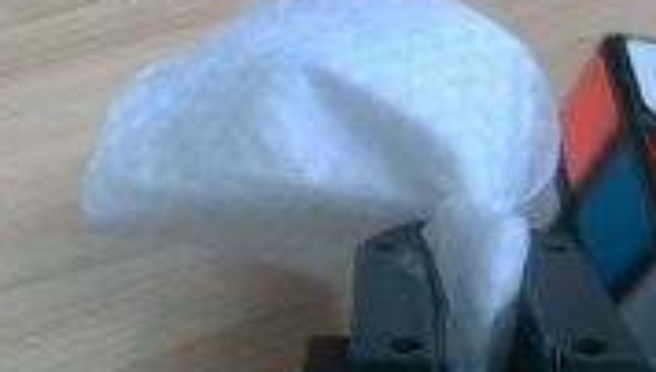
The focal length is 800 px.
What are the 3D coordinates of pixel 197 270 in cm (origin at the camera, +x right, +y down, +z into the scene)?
(-2.5, 1.7, 15.8)

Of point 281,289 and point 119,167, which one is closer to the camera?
point 119,167

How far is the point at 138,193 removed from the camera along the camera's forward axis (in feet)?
0.34

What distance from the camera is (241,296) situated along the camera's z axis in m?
0.16

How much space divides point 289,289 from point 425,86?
76mm

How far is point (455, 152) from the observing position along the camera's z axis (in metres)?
0.09

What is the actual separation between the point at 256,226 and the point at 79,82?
0.10 meters

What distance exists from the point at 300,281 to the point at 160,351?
3.1cm

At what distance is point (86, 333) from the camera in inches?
5.72

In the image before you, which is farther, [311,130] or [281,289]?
[281,289]

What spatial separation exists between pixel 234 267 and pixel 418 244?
0.08m

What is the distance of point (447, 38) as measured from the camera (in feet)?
0.33

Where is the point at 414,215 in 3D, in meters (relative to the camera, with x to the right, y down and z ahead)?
(0.010, 0.003, 0.091)

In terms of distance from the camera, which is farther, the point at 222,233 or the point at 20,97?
the point at 20,97

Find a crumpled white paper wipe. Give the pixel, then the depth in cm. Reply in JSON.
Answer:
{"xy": [344, 127], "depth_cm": 9.2}

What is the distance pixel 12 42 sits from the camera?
18.7 cm

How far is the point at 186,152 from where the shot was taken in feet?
0.33

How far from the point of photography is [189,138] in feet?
0.33
